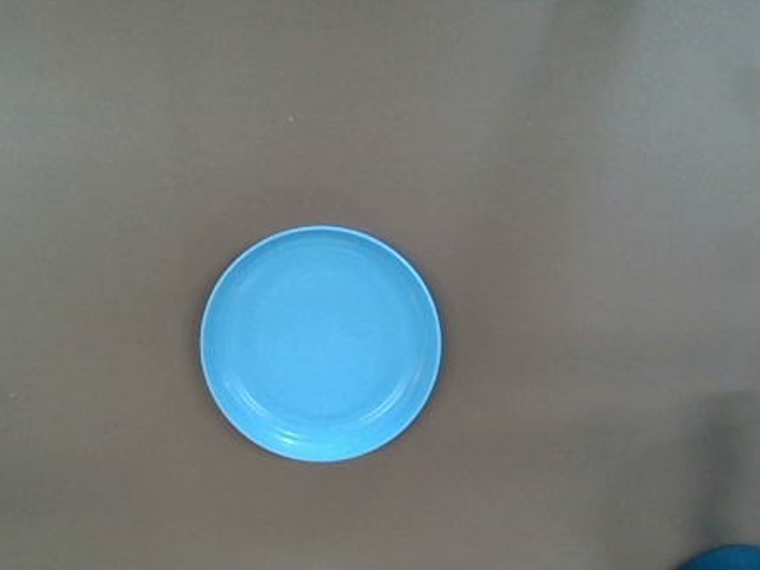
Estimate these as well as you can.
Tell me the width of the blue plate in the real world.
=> 20.1 cm
